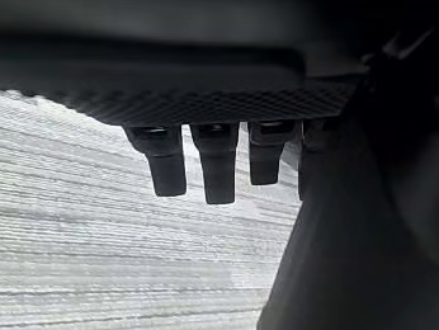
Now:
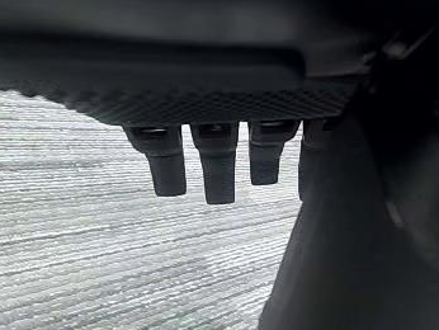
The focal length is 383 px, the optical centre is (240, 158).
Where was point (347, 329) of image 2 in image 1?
on the gripper
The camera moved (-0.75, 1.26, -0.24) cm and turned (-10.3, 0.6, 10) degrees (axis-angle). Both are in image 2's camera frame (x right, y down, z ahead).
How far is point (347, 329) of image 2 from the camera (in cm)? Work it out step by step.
In image 1: it moves with the camera, so can't triangulate
Depth ≈ 6.3 cm
